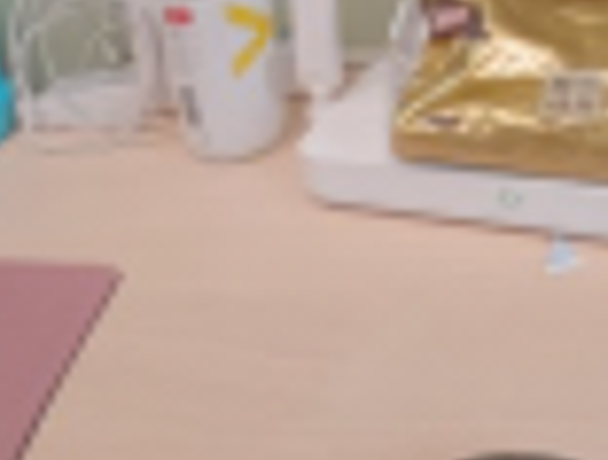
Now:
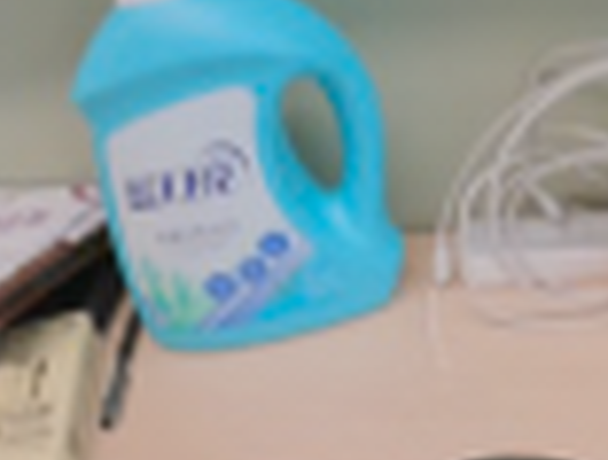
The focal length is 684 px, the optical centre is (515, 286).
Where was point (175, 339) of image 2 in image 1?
out of view
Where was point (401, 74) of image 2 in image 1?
out of view
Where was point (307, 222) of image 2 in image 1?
out of view
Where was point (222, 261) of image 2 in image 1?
out of view
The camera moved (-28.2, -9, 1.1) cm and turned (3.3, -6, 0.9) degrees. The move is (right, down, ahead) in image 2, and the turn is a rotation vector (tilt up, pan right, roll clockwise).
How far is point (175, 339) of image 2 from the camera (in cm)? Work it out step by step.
In image 1: out of view, so can't triangulate
Depth ≈ 39.9 cm
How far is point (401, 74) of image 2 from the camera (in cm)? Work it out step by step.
In image 1: out of view, so can't triangulate
Depth ≈ 43.5 cm
